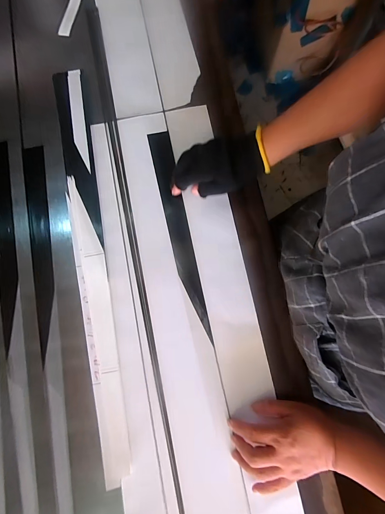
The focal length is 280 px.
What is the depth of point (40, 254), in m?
0.462
